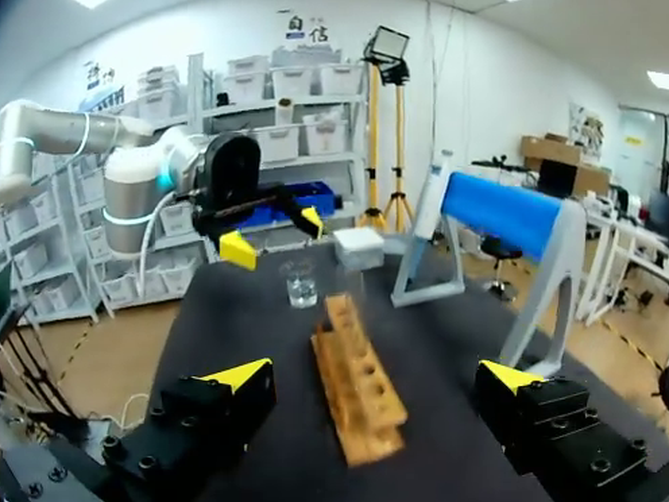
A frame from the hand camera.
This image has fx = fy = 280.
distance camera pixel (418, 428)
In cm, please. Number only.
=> 29.0
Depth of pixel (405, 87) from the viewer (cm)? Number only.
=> 226.4
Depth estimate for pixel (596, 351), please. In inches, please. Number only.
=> 42.2
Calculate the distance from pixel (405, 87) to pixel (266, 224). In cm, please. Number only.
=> 175.0
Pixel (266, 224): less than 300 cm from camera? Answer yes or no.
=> Yes
